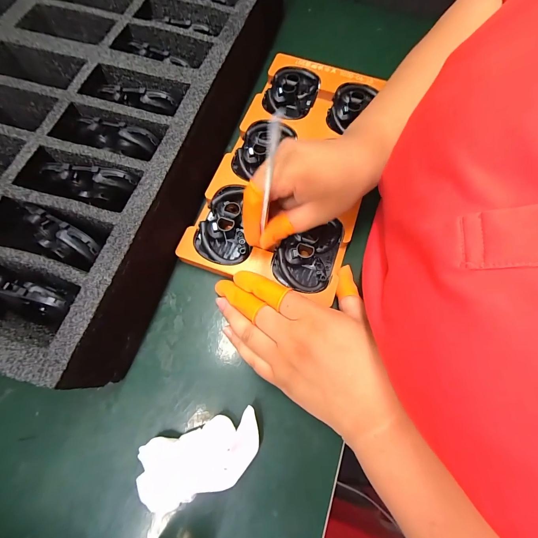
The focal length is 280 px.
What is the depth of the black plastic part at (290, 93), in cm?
34.9
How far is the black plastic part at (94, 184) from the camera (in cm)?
23.4
